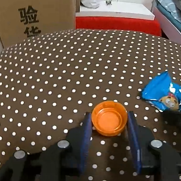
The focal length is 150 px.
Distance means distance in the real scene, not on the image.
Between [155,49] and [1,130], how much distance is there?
244 millimetres

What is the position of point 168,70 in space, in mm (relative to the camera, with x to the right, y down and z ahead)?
(112, -28, 187)

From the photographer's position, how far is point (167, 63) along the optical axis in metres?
0.195

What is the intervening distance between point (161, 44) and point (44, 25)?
646 mm

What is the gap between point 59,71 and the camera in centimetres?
18.0

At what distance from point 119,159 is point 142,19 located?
1.227 metres

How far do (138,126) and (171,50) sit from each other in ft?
0.616

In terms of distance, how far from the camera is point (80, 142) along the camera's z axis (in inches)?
3.47

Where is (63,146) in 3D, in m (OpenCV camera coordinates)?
(-0.016, 0.033, 0.081)

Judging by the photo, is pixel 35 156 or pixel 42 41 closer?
pixel 35 156

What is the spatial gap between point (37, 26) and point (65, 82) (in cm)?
66.1

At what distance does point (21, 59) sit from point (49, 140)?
12.8cm

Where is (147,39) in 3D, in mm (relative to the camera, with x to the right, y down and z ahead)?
(100, -90, 233)

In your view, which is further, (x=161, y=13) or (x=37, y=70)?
(x=161, y=13)

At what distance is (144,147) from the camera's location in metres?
0.077

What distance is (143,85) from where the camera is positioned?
0.170 metres

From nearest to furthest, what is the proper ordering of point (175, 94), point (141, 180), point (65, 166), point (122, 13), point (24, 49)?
point (65, 166)
point (141, 180)
point (175, 94)
point (24, 49)
point (122, 13)

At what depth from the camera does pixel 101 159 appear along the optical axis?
118mm

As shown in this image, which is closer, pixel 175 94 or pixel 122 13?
pixel 175 94

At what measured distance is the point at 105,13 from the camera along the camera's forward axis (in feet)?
3.401

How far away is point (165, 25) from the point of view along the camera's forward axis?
1.076m

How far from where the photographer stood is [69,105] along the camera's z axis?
0.151 metres

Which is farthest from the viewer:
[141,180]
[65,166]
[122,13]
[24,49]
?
[122,13]
